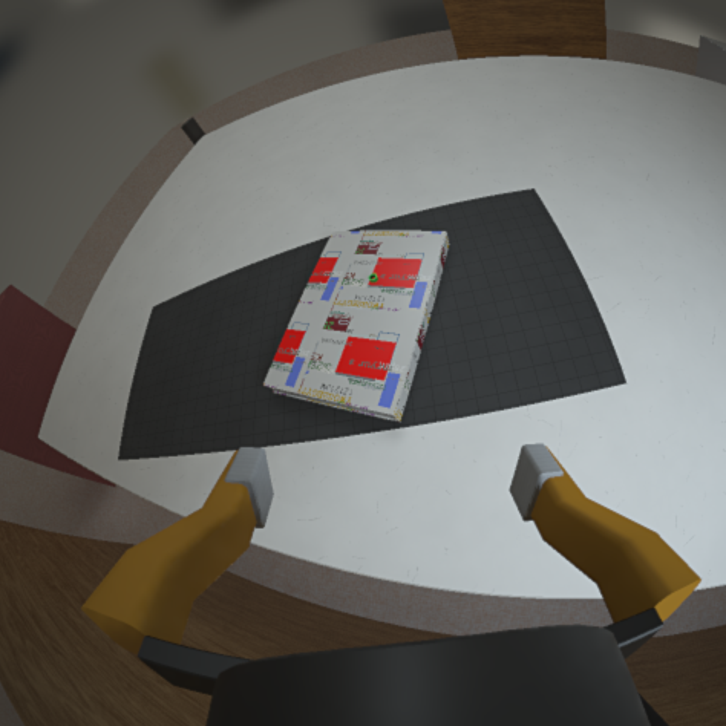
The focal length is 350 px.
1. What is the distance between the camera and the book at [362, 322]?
about 37.3 centimetres
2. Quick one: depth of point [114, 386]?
about 53.6 centimetres
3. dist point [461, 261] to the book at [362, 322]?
about 14.1 centimetres
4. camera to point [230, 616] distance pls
about 57.5 centimetres
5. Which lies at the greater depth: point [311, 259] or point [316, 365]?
point [311, 259]
